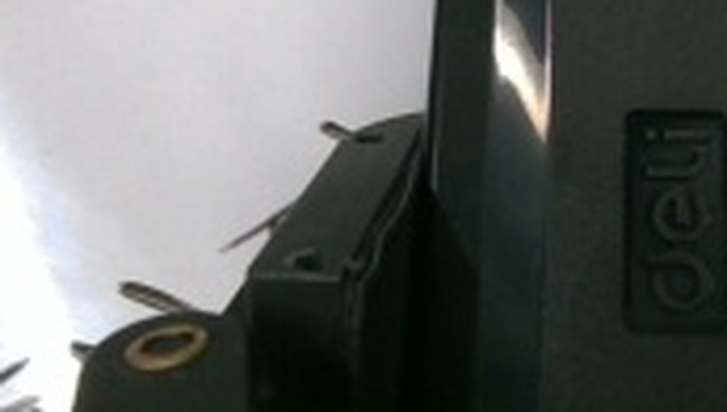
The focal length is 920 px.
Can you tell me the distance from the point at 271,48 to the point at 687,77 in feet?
0.239

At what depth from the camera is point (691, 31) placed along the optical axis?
74mm

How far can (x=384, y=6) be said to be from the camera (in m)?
0.132

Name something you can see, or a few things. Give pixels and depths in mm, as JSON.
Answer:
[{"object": "black eraser", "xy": [670, 94], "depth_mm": 73}]

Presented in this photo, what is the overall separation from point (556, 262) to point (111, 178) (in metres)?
0.077

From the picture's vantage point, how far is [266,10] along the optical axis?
13.5cm

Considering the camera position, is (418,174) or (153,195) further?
(153,195)

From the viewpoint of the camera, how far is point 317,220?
0.075 meters

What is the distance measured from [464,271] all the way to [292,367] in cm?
1.6

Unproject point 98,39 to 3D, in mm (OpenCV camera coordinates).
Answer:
(-36, -24, 138)

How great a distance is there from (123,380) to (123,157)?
0.074 m

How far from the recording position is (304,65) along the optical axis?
131mm

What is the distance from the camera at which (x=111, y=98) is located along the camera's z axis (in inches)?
5.34

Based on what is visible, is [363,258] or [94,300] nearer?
[363,258]

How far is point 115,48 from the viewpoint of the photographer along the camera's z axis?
0.451 ft

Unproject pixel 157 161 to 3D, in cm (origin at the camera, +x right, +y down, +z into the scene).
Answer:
(-2.7, -0.6, 13.2)

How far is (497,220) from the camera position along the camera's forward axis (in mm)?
75
